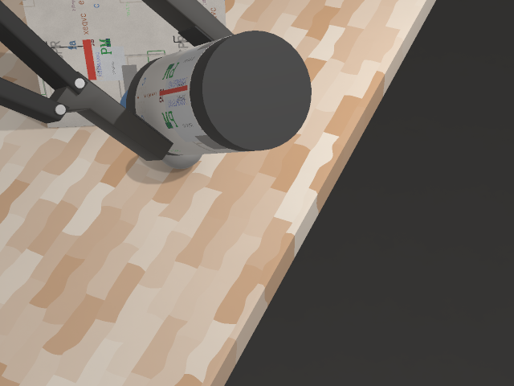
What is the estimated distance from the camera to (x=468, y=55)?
8.237 feet

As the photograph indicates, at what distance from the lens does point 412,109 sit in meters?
2.382

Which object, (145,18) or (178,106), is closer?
(178,106)

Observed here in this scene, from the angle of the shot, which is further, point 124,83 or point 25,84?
point 25,84

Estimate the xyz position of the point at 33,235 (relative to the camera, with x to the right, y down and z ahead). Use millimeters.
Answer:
(-172, 32, 857)

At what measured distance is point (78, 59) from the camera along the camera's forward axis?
2.938 ft

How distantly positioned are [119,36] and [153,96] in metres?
0.375

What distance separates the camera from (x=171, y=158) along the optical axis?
88.3 cm

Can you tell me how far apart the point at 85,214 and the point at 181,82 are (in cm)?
40.4

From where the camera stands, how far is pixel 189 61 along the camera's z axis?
0.489 m

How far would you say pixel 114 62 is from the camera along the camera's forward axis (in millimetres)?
899

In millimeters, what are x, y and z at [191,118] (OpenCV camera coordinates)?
(-28, -32, 482)

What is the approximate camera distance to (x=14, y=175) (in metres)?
0.904

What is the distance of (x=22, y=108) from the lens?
0.501 metres

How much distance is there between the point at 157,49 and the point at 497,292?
4.180 feet

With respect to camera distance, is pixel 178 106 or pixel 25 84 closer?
pixel 178 106

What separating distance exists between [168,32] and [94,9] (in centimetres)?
6.1
